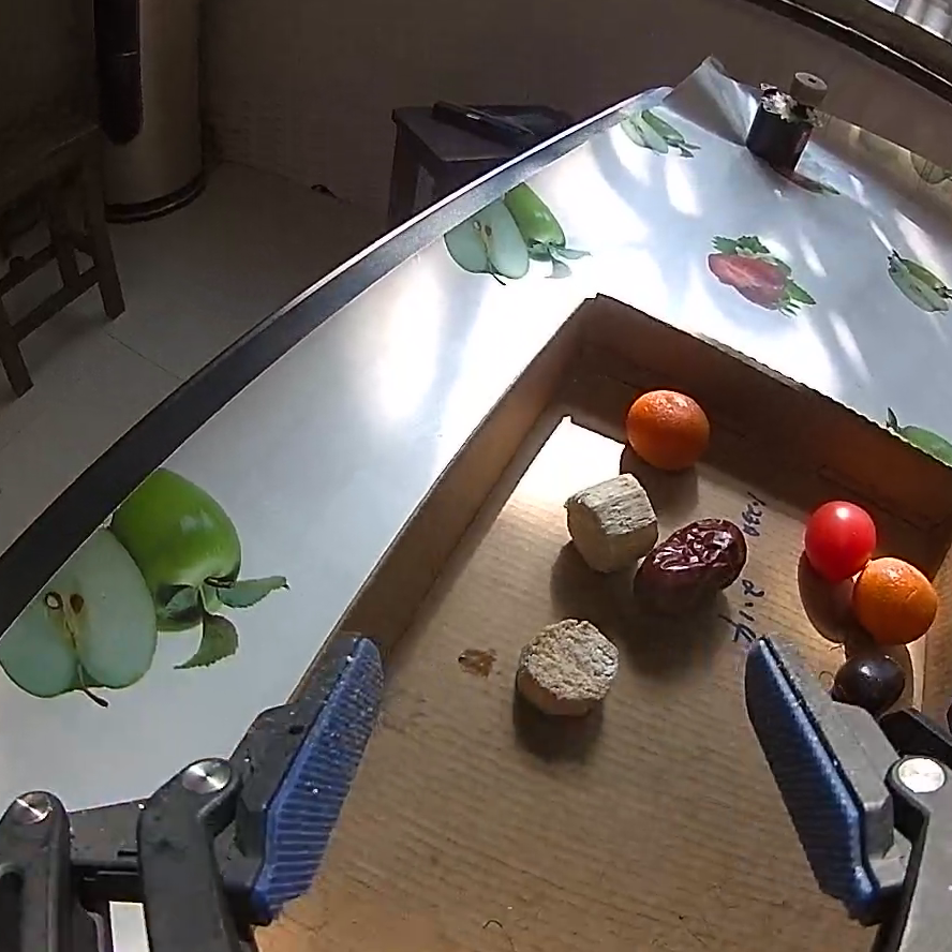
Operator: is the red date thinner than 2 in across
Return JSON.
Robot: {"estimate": true}
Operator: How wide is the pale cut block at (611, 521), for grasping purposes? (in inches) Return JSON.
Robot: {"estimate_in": 1.1}
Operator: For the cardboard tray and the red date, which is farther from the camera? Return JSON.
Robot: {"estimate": "red date"}
